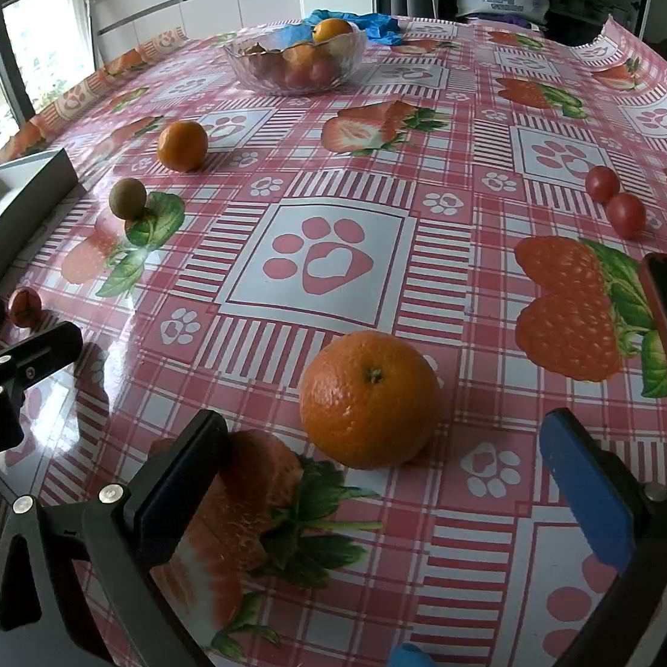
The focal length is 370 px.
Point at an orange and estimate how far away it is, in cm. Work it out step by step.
Position in the image: (369, 390)
Opposite edges: (300, 408), (438, 391)
Span in the image = sqrt((438 - 300)**2 + (408 - 391)**2) = 139 px
Physical span ~ 3.7 cm
Depth = focal length * physical span / span in the image = 370 * 3.7 / 139 = 9.8 cm
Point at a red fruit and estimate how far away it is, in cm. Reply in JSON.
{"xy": [623, 211], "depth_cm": 15.5}
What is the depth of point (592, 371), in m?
0.121
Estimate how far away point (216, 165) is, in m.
0.207
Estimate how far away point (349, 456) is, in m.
0.091
